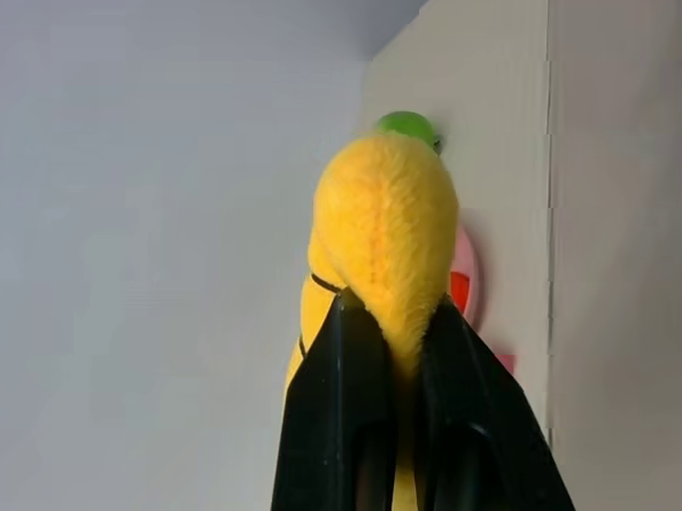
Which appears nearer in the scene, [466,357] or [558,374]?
[466,357]

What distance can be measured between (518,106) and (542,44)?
65 millimetres

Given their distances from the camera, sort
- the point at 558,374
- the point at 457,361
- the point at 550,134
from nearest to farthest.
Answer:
1. the point at 457,361
2. the point at 558,374
3. the point at 550,134

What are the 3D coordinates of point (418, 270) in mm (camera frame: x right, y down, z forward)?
(12, 2, 71)

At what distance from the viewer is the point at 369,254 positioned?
72mm

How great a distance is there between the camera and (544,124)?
0.38 metres

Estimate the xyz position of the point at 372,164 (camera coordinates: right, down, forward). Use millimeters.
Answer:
(5, -15, 76)

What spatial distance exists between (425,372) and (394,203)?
0.086 feet

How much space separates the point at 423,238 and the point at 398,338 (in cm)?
1.6

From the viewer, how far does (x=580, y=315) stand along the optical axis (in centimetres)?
28.9

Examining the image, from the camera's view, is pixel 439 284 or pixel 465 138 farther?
pixel 465 138

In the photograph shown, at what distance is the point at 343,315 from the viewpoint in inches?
2.93

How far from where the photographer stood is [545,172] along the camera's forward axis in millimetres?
361

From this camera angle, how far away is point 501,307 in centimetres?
34.8

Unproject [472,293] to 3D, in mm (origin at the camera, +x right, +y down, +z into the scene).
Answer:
(102, 30, 352)

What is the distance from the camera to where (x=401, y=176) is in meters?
0.07

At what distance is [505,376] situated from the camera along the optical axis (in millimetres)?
65

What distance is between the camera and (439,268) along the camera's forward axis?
0.07m

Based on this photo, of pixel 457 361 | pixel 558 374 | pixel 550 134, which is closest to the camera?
pixel 457 361

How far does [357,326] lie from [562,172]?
331 millimetres

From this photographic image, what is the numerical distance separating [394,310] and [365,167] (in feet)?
0.08

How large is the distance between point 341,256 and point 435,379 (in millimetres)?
25
